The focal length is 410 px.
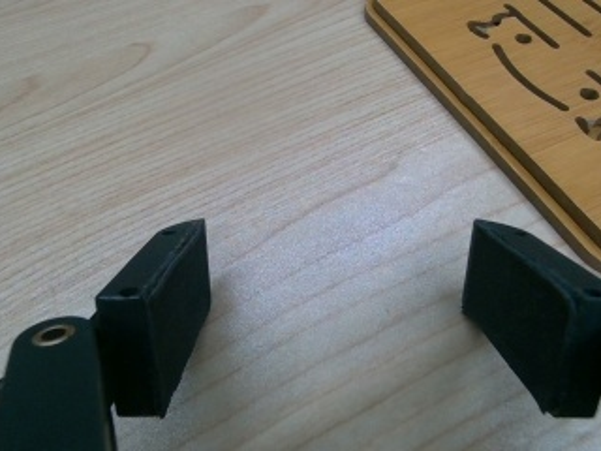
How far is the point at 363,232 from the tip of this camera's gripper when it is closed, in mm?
11

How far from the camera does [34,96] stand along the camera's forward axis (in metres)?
0.142

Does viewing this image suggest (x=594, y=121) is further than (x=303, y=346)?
Yes

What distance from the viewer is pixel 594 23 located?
0.150 metres

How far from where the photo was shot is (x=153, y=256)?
0.072 m

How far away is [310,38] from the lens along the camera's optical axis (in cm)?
15.9

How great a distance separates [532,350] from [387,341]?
0.037 m

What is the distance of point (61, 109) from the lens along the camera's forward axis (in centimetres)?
13.9

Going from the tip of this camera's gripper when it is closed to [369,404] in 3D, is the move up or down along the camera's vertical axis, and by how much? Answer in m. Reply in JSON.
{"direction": "down", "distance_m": 0.035}

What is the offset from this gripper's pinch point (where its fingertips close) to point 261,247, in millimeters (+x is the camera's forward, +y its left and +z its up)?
(2, 20, 0)

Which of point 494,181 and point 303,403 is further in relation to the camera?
point 494,181

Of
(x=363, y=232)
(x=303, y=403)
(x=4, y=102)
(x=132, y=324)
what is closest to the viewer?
(x=132, y=324)

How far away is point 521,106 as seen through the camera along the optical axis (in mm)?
130

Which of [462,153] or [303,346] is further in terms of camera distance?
[462,153]

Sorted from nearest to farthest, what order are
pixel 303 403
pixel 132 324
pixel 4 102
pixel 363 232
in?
pixel 132 324
pixel 303 403
pixel 363 232
pixel 4 102

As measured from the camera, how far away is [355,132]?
0.444ft

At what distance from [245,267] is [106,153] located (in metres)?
0.062

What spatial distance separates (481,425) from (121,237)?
0.104 m

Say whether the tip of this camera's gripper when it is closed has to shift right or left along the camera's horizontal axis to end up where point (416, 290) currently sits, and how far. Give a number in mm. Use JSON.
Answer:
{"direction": "right", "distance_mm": 22}

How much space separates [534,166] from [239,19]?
0.403 ft

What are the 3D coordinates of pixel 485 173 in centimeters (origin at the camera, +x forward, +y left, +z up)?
(12.7, -5.8, 1.6)

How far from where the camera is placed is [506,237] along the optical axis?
7.8cm

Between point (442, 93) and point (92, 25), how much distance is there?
139 mm

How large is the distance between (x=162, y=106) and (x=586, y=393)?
5.44 inches

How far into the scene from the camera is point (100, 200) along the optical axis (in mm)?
121

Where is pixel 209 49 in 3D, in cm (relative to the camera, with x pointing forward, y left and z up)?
(15.5, 3.5, 6.7)

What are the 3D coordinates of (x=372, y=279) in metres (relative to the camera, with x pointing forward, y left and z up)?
(0.110, -0.019, -0.014)
